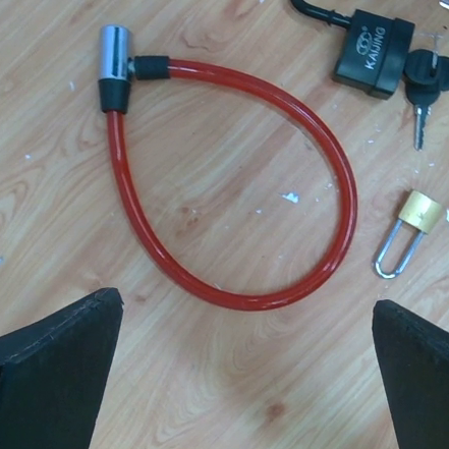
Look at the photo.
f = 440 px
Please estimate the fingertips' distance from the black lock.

10.1 inches, roughly.

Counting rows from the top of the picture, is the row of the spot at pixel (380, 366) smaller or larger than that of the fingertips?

The row number is larger for the spot at pixel (380, 366).

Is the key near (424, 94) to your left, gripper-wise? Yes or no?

No.

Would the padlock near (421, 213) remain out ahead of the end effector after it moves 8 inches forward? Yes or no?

No.

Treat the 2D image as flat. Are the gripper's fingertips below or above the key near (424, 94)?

In the 2D image, the gripper's fingertips are below the key near (424, 94).

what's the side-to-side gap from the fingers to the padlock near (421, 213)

Roughly 5.3 inches to the right for the padlock near (421, 213).

